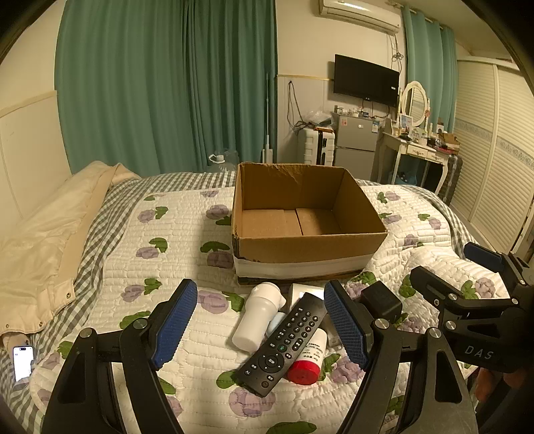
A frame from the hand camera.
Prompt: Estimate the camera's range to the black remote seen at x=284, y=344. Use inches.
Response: 8.2 in.

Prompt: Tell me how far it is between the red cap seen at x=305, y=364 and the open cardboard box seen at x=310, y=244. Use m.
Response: Straight line: 0.145 m.

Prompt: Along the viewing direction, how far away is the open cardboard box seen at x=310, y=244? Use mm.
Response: I'd estimate 250 mm.

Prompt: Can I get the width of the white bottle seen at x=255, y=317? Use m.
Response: About 0.036 m.

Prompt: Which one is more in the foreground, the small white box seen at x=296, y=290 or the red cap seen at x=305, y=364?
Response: That's the red cap.

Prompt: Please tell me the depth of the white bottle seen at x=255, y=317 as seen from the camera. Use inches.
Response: About 9.1 in.

